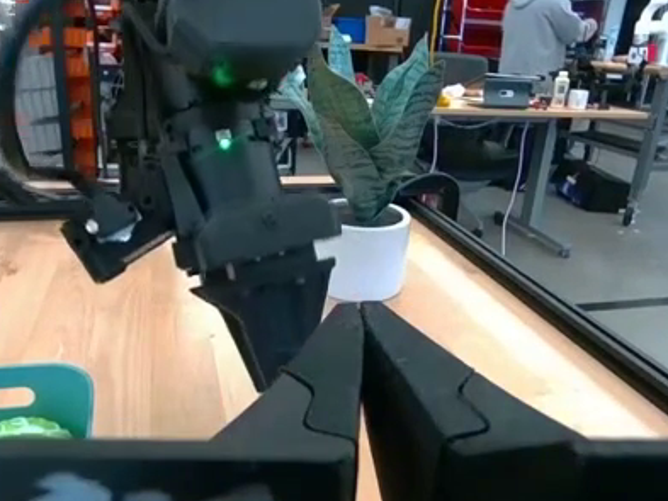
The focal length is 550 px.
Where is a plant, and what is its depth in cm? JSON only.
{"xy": [366, 140], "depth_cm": 46.4}
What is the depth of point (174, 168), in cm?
24.5
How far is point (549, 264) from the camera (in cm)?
261.0
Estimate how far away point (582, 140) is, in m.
3.381
